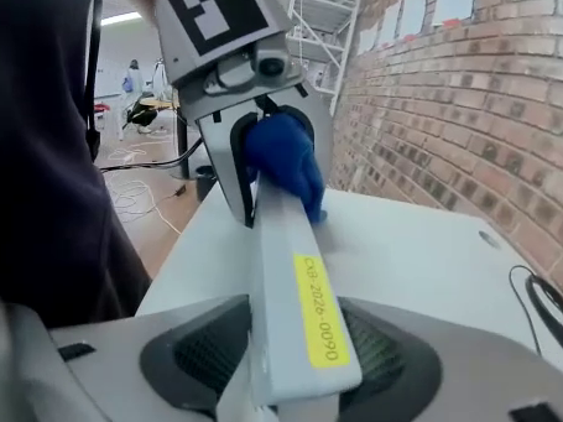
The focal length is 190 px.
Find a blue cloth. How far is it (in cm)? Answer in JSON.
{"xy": [279, 147], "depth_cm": 13.9}
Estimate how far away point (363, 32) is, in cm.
113.3
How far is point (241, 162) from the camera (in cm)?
14.4
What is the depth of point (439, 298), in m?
0.14
